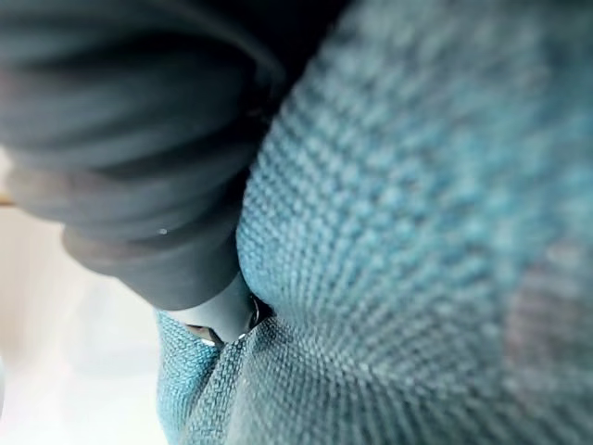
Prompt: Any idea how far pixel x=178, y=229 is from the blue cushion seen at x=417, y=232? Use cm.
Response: 4.2 centimetres

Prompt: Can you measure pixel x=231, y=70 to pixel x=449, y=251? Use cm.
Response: 3.8 centimetres

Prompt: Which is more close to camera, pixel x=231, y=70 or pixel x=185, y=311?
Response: Pixel x=231, y=70

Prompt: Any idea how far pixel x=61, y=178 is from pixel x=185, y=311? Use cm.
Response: 4.3 centimetres

